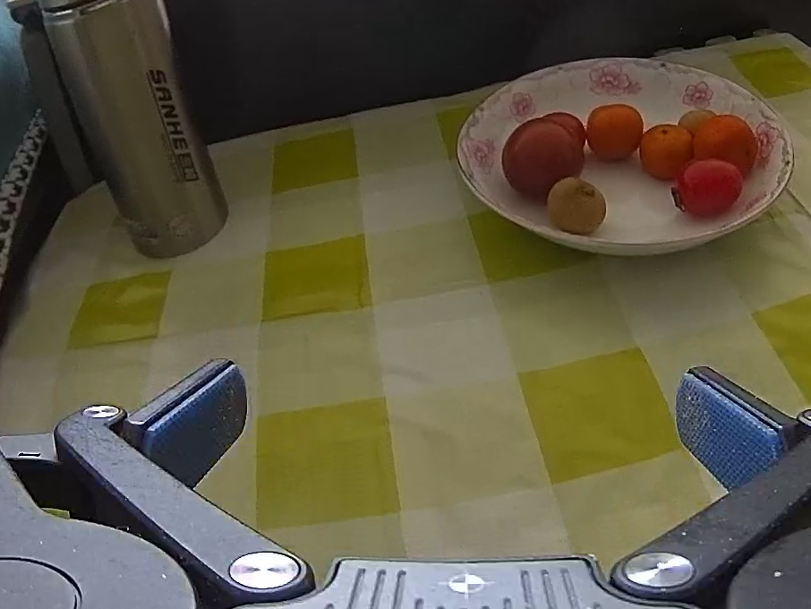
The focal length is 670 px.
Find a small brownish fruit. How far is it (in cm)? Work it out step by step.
Pixel: (577, 205)
Edge pixels: (547, 201), (606, 210)
Apparent span = √((606 − 547)² + (210 − 201)²) = 60 px
True span ≈ 3.0 cm
Depth = focal length × true span ÷ apparent span = 670 × 3.0 ÷ 60 = 33.5 cm
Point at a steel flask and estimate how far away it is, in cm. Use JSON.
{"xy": [132, 89], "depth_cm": 30.5}
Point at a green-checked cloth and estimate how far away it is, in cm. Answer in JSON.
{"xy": [432, 330], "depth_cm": 30.3}
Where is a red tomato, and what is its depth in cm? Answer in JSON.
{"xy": [710, 187], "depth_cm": 31.9}
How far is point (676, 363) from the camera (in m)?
0.274
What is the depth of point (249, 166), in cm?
43.2
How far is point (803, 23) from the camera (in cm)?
50.3
